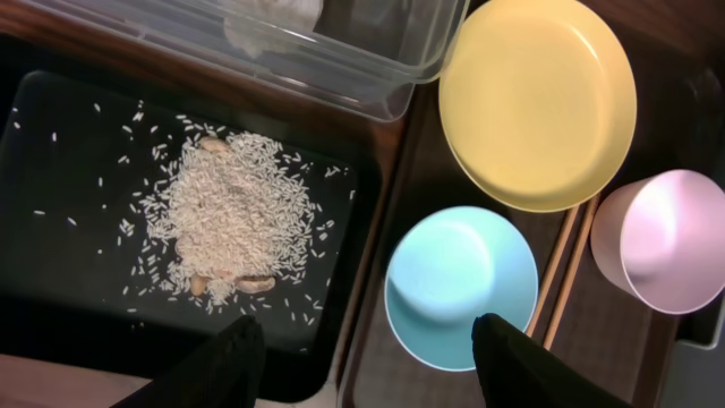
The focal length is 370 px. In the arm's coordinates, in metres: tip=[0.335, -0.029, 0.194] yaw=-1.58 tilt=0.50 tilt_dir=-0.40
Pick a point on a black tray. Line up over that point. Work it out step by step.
Black tray: pixel (69, 329)
Spot straight below the gripper: (311, 248)
Error right in the picture: about -0.171 m
Error up in the picture: about -0.058 m
Picture right, in the arm's axes = (cos(yaw), sin(yaw)) = (cos(-1.58), sin(-1.58)) = (-0.009, -1.000)
Picture up, in the arm's axes = (-sin(yaw), cos(yaw)) = (1.000, -0.009)
Move = error right * picture right + error up * picture up = -0.171 * (-0.009, -1.000) + (-0.058) * (1.000, -0.009) = (-0.056, 0.172) m
Goal = tip + move = (0.335, -0.029) + (-0.056, 0.172) = (0.279, 0.143) m
Length of the move = sqrt((-0.056)^2 + 0.172^2) = 0.181 m
Already lined up (within 0.02 m)? 0.181 >= 0.02, so no
